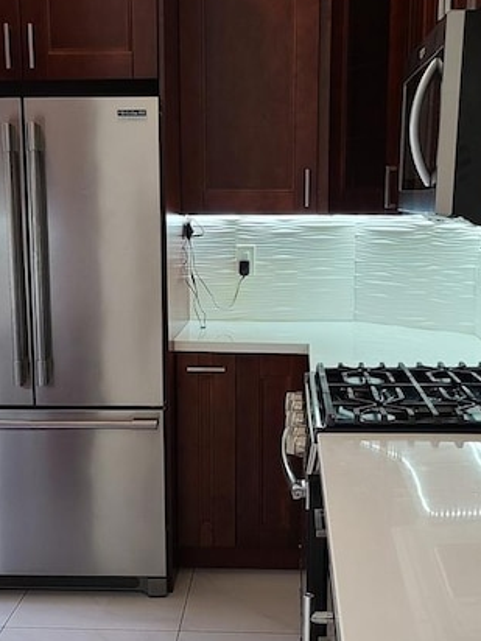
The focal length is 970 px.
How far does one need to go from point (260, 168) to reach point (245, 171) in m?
0.06

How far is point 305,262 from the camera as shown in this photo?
4.07 m

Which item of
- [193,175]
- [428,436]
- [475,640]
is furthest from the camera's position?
[193,175]

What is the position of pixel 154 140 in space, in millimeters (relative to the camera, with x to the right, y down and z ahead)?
(-282, -583, 3236)

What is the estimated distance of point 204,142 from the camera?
363 centimetres

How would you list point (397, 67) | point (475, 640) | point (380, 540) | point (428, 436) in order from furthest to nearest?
point (397, 67) → point (428, 436) → point (380, 540) → point (475, 640)

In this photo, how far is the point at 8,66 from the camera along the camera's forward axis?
324cm

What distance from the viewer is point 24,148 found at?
127 inches

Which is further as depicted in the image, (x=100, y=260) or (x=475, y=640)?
(x=100, y=260)

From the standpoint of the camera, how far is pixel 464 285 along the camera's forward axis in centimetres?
380

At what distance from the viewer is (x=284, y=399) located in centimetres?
349

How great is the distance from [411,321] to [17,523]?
174 centimetres

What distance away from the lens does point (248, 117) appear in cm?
361

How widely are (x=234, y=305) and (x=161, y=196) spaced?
3.07ft

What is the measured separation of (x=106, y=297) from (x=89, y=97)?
652 mm

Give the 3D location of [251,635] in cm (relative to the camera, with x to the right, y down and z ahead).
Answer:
(4, 103, 309)

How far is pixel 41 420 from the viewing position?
3.33 m

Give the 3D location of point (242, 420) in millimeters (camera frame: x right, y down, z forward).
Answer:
(5, 367, 3514)

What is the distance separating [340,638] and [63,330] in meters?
2.35

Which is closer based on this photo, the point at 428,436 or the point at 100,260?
the point at 428,436

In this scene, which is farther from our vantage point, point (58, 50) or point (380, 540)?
point (58, 50)

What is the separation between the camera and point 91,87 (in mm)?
3289

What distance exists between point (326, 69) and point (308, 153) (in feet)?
0.97
